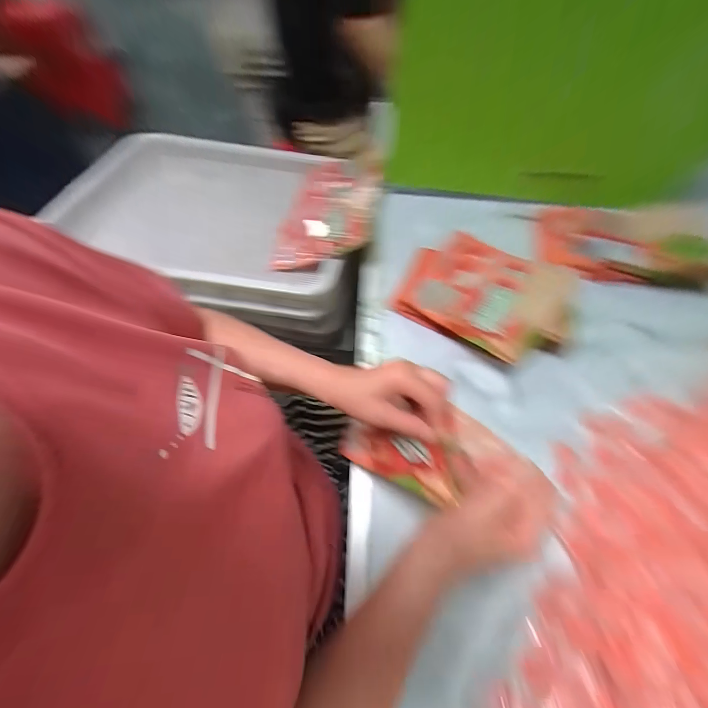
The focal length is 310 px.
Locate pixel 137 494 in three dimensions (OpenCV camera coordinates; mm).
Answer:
(-126, 82, 179)

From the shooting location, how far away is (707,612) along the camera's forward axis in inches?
11.96

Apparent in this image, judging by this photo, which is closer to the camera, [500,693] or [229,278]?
[500,693]

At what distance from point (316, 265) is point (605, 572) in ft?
2.038

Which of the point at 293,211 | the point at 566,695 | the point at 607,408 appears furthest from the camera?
the point at 293,211

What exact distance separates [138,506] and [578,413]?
0.553 metres

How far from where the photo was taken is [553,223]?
2.084 feet

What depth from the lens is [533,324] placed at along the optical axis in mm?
493

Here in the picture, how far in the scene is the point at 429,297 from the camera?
0.545 metres

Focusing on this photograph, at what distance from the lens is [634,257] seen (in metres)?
0.576

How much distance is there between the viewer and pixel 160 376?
0.707 ft

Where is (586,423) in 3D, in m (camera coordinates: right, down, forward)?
(0.350, 0.105, 0.462)

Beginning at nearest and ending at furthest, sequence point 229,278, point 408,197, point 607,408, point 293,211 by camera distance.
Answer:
point 607,408
point 229,278
point 408,197
point 293,211

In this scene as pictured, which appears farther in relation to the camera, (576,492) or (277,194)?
(277,194)

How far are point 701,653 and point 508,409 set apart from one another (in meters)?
0.291

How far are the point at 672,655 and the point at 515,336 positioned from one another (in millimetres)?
384

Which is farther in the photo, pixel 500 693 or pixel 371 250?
pixel 371 250

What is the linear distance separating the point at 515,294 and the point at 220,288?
562 mm

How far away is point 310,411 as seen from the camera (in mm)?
568

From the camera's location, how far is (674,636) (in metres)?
0.305

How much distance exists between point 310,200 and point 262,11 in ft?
2.274

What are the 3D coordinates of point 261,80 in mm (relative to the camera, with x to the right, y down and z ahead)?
(-370, -1101, 1235)
